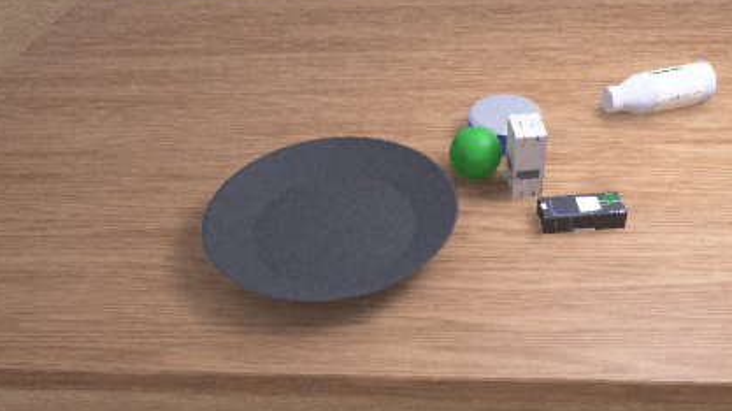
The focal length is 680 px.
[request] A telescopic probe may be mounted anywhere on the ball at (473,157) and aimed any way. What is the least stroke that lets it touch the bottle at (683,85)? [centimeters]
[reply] About 16.1 cm.
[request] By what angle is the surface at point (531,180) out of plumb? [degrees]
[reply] About 0 degrees.
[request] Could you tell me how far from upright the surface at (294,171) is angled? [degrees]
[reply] About 63 degrees.
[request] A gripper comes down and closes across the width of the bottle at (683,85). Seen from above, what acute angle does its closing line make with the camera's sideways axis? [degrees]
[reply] About 82 degrees.
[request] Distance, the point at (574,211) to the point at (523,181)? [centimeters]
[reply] About 6.7 cm.
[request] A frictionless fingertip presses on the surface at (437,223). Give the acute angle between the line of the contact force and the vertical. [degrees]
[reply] About 29 degrees.
